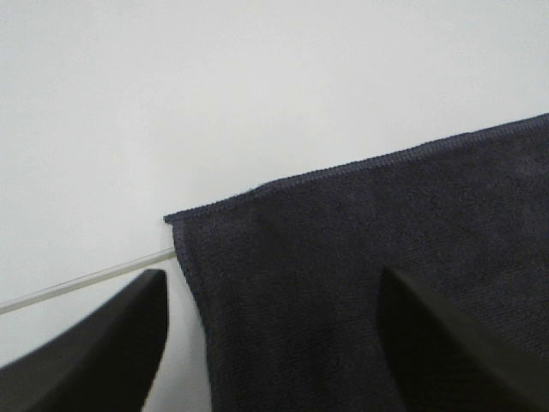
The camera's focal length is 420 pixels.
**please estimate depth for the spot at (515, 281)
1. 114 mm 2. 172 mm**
2

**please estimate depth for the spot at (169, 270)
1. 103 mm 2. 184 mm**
2

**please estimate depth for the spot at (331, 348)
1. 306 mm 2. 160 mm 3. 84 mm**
2

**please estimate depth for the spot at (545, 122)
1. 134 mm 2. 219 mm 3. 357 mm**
2

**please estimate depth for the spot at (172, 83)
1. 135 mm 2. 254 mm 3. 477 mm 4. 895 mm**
2

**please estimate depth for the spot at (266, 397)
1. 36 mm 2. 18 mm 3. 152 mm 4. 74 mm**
3

